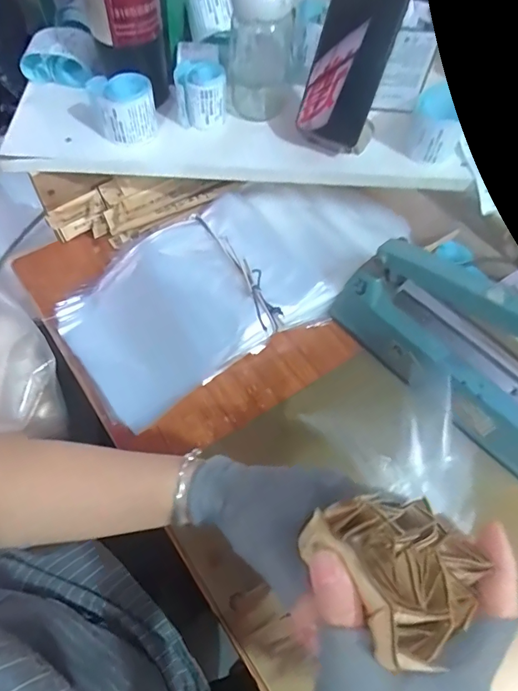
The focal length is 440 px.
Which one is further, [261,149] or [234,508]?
[261,149]

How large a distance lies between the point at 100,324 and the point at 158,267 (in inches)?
4.04

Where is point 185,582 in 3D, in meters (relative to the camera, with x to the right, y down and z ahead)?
(-0.077, 0.246, 0.427)

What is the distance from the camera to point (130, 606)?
412mm

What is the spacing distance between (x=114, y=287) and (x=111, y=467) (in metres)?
0.316

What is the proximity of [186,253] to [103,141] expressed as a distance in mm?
162

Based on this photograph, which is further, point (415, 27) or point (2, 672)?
point (415, 27)

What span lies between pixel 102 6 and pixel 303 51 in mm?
282

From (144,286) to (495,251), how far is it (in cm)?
43.4

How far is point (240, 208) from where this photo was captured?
1.982ft

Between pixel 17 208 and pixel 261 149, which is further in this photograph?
pixel 17 208

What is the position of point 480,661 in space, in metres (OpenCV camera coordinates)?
(0.100, 0.142, 0.185)

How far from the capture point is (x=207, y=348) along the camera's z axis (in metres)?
0.519

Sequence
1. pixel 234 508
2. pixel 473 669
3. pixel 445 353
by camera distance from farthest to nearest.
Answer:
pixel 445 353 → pixel 234 508 → pixel 473 669

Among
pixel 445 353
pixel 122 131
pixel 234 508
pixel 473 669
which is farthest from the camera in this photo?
pixel 122 131

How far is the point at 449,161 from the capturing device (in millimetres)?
582

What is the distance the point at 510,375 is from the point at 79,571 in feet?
1.591

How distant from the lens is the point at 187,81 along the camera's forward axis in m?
0.562

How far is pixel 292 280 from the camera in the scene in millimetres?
572

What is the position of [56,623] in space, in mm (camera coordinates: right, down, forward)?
(-173, 237, 343)

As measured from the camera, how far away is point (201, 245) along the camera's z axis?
0.568 metres

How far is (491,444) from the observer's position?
1.599 feet

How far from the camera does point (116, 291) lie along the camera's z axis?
563 mm
